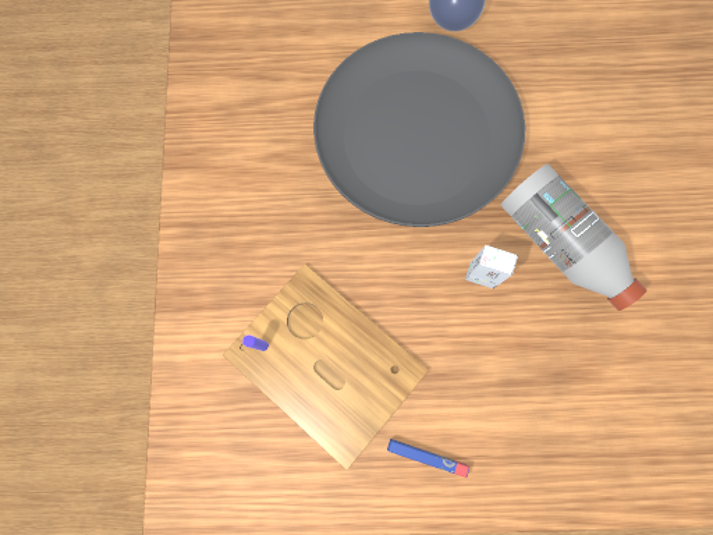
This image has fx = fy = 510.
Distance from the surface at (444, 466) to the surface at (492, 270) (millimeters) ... 171
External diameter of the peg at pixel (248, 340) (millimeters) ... 10
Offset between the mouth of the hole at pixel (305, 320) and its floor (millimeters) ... 7
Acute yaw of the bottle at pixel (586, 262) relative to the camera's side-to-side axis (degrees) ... 51
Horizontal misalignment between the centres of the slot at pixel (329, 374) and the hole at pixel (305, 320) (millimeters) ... 54
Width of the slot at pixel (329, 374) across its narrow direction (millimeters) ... 14
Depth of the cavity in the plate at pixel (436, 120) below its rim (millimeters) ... 23
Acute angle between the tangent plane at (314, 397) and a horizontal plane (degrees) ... 0
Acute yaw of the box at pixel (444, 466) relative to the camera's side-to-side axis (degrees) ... 18
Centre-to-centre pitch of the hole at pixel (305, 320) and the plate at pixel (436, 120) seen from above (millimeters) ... 218
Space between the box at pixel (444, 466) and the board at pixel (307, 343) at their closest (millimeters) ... 12
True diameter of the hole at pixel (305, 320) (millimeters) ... 34
